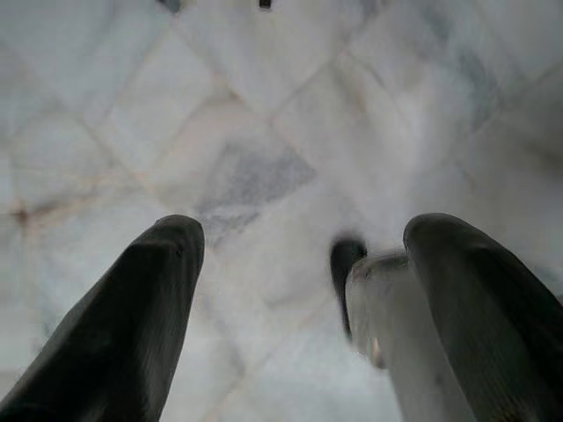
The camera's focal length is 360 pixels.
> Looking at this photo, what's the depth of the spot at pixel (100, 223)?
Approx. 68.2 cm.
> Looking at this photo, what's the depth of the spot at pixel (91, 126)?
Approx. 68.3 cm.
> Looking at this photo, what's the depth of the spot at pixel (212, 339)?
Approx. 65.8 cm.
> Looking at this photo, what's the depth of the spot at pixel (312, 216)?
Approx. 64.2 cm.
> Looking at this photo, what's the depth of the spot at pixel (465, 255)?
Approx. 7.3 cm.
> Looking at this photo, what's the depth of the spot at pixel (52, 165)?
Approx. 69.0 cm.
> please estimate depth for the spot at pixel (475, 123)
Approx. 62.1 cm.
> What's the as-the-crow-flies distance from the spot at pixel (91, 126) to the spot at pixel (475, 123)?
Approx. 71.3 cm.
